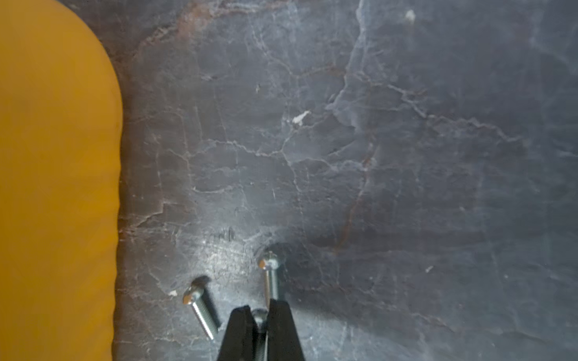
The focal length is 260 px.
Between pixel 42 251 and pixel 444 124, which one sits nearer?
pixel 42 251

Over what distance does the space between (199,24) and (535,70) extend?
11.7 centimetres

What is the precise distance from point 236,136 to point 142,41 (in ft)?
0.174

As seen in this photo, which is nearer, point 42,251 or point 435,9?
point 42,251

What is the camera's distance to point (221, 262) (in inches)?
4.50

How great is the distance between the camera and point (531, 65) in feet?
0.311

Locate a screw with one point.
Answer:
[257,318]

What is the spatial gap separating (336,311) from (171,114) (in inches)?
4.06

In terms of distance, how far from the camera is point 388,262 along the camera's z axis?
0.109 m

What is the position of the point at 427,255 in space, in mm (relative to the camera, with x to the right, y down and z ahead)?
(52, 26, 107)

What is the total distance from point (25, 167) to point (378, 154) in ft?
0.358

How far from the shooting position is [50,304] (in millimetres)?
75

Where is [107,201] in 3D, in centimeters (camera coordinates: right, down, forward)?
(-7.4, 0.8, 9.9)

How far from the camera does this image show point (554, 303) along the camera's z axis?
0.107m

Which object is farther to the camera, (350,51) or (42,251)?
(350,51)

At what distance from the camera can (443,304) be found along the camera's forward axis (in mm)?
110

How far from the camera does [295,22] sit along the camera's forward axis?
0.097 metres

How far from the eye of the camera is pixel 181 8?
98mm
